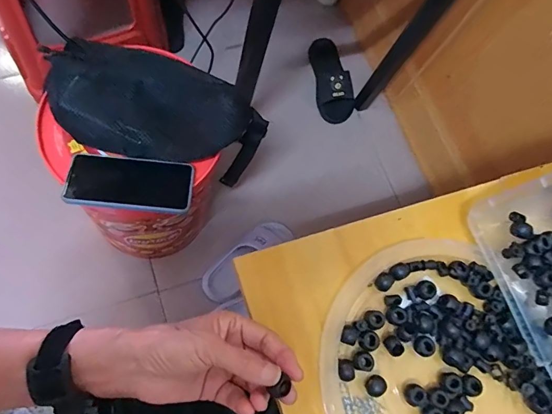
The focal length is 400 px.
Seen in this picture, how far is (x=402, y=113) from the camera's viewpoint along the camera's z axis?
42.30 inches

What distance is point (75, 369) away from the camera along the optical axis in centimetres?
27.1

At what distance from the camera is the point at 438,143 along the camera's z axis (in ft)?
3.37

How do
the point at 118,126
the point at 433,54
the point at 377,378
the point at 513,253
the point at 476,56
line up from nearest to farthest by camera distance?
the point at 377,378 → the point at 513,253 → the point at 118,126 → the point at 476,56 → the point at 433,54

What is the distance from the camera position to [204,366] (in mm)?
280

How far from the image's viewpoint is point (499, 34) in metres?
0.76

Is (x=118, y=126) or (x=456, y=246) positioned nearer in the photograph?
(x=456, y=246)

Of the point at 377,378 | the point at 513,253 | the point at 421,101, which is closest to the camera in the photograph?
the point at 377,378

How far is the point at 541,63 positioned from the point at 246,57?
18.72 inches

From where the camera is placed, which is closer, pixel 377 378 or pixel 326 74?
pixel 377 378

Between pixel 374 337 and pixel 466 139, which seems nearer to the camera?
pixel 374 337

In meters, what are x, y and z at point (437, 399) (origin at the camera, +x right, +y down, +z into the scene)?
(0.134, 0.163, 0.356)

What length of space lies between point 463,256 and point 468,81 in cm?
57.0

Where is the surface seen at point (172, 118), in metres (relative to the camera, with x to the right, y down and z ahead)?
(-0.143, -0.121, 0.541)

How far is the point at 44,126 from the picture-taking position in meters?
0.53

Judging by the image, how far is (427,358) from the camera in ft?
1.24

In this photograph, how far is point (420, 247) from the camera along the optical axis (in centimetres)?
40.2

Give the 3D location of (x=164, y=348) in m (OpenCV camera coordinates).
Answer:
(-0.079, 0.100, 0.275)

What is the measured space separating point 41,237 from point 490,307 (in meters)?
1.79

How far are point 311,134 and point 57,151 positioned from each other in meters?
0.65

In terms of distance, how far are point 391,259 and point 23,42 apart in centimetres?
85.6

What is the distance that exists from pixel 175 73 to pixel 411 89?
68.5cm

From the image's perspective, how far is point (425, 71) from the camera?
3.165 ft
